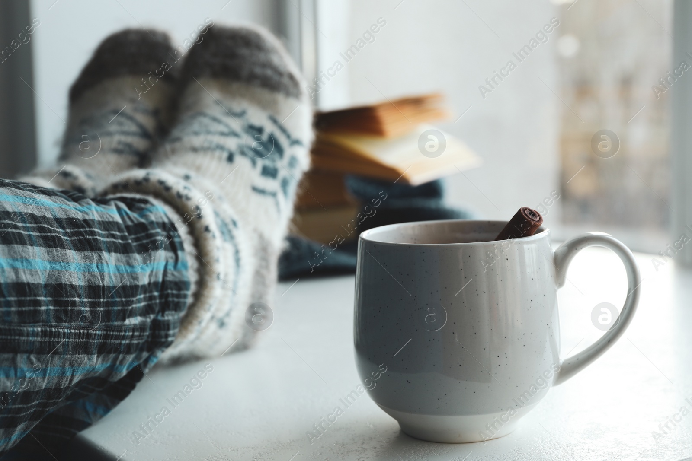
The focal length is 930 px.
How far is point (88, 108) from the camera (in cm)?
79.7
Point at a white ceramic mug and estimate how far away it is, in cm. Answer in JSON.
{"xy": [466, 324], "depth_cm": 44.8}
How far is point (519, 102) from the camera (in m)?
1.02
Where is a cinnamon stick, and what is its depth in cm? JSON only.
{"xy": [521, 224], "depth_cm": 45.9}
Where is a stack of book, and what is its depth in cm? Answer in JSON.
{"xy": [372, 157], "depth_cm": 77.3}
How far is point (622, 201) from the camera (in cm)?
95.3
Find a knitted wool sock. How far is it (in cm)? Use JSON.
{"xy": [233, 178], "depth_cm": 65.1}
